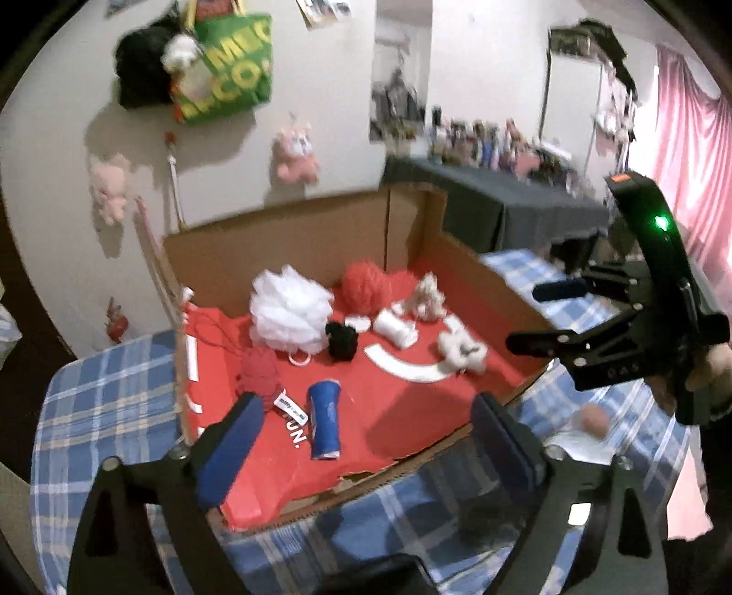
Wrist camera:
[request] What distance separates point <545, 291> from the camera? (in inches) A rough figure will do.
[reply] 9 inches
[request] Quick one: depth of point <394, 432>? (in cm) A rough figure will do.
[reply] 24 centimetres
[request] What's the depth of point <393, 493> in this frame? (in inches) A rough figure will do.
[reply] 8 inches
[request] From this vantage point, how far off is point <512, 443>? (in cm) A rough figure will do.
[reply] 7 centimetres
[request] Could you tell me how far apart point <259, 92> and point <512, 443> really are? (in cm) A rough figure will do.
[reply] 101 centimetres
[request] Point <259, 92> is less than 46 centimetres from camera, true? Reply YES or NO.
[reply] NO
